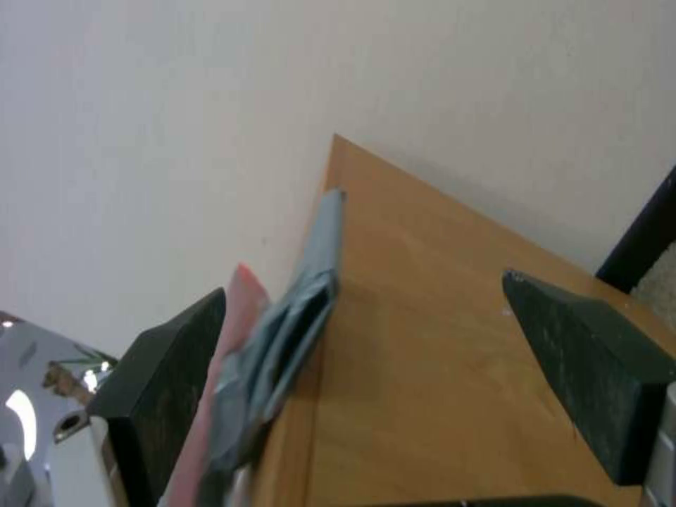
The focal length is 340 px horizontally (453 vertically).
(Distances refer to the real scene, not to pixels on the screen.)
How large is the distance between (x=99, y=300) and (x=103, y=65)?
0.901 feet

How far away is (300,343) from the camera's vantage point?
13.8 centimetres

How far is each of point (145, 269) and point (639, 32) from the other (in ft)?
2.20

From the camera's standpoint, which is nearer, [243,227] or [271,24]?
[271,24]

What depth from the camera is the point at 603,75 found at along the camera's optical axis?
0.40 m

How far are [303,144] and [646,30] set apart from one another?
402mm

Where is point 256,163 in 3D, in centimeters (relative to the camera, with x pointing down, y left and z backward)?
(-8.8, 10.6, -44.1)

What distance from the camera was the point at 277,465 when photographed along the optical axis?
0.414 feet

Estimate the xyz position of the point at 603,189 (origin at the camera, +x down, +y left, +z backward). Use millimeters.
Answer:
(-65, -352, -450)

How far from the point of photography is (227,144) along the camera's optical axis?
433 millimetres

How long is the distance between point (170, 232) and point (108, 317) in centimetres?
17.7

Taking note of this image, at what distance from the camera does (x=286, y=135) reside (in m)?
0.43

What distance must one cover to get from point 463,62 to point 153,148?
39.0 cm

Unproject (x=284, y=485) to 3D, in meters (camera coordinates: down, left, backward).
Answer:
(0.062, 0.019, -0.122)

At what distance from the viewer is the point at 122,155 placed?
1.449ft

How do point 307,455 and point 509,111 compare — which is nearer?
point 307,455

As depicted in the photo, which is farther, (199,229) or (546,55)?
(199,229)

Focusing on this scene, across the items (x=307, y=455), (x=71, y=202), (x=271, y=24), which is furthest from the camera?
(x=71, y=202)

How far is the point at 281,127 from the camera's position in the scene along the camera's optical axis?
42.3cm

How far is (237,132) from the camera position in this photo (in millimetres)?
428

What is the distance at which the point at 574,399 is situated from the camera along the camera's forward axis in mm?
91

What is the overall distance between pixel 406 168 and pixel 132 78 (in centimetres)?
34.5

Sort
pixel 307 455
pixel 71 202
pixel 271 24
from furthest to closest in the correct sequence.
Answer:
pixel 71 202
pixel 271 24
pixel 307 455
